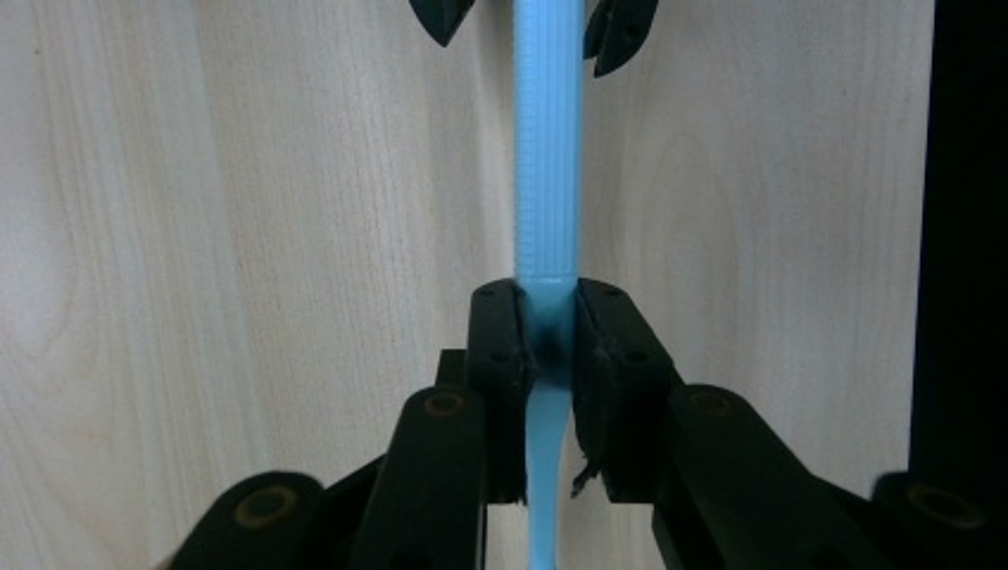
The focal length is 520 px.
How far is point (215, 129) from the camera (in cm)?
14.5
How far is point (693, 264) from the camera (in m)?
0.146
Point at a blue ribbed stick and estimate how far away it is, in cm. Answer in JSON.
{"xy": [547, 155], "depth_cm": 8.2}
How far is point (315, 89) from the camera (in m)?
0.142
